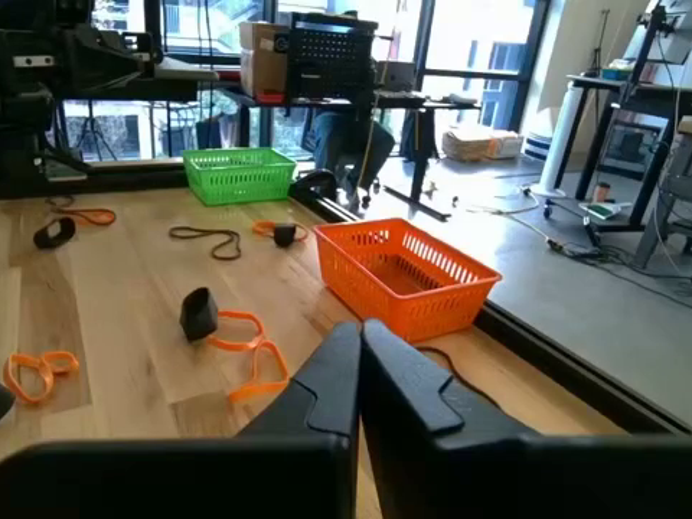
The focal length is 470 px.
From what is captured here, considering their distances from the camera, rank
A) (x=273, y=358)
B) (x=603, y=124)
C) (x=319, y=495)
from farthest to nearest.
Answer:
(x=603, y=124), (x=273, y=358), (x=319, y=495)

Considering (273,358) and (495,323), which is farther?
(495,323)

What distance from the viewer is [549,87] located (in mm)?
5413

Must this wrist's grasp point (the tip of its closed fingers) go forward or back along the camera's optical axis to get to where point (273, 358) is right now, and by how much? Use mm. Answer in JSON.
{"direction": "forward", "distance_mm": 249}

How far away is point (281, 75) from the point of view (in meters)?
2.380

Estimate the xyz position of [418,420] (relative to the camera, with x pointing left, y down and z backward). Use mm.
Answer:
(-10, 22, -63)

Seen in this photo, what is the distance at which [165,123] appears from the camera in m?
3.005

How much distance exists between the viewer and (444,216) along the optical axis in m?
3.346

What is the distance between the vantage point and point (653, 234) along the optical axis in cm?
286.6

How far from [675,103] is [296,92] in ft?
7.054

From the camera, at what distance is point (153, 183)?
2.294ft

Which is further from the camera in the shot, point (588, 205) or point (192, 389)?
point (588, 205)

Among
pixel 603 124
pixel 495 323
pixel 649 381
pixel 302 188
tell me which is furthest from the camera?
pixel 603 124

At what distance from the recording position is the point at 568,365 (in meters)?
0.370

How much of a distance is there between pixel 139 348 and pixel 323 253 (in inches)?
7.39

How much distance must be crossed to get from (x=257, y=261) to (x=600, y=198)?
366.2 centimetres

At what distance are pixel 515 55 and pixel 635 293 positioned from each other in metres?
3.618

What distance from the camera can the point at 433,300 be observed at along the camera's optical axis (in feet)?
1.222

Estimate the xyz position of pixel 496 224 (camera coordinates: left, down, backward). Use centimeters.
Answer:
(-105.3, -24.8, -334.3)

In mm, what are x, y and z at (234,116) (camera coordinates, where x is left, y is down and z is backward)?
(760, -973, -3120)

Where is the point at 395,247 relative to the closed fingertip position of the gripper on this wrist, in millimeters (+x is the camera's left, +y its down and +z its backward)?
(-49, -32, -401)

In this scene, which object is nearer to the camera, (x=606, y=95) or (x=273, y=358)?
(x=273, y=358)

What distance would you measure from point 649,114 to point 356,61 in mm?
1800

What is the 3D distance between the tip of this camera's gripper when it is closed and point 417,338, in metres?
0.293

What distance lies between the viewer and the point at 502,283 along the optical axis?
2483 millimetres

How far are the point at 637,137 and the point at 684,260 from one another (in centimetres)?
224.5

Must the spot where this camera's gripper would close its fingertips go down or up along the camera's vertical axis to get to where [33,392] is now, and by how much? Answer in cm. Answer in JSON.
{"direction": "down", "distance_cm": 7.0}
